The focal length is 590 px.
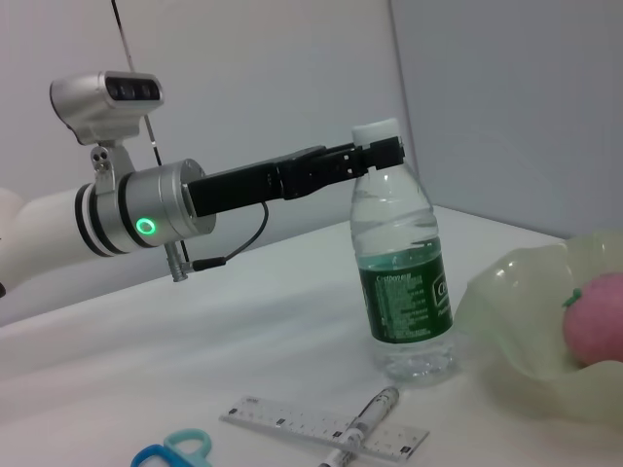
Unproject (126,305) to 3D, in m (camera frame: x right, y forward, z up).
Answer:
(-0.222, 0.687, -0.083)

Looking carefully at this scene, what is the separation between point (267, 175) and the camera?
15.57 inches

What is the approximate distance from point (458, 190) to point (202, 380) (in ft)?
1.47

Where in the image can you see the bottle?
[404,282]

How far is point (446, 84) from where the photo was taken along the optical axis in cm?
74.0

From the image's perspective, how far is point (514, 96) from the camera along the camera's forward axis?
2.085 feet

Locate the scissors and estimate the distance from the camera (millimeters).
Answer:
(176, 449), 390 millimeters

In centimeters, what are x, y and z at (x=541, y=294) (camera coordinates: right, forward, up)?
(16.7, 44.4, -4.5)

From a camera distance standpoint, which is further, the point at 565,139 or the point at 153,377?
the point at 565,139

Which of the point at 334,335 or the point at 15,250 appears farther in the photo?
the point at 334,335

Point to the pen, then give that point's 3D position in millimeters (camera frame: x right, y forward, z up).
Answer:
(369, 417), at (33, 377, -117)

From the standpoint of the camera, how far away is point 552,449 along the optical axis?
33.2 cm

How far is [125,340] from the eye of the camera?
1.948 feet

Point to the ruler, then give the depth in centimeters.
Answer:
[293,421], 39.5 centimeters

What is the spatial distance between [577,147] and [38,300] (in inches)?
25.45

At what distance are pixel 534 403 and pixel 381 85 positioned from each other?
0.56 m

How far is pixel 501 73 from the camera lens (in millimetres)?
643

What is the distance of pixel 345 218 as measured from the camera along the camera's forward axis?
872 millimetres

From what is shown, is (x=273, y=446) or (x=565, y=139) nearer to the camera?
(x=273, y=446)

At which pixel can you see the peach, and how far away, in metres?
[596, 322], 0.369 metres

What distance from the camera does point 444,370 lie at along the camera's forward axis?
0.42 meters

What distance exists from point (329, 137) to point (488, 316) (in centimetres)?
47.3

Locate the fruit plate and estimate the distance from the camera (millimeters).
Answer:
(506, 311), 429 millimeters
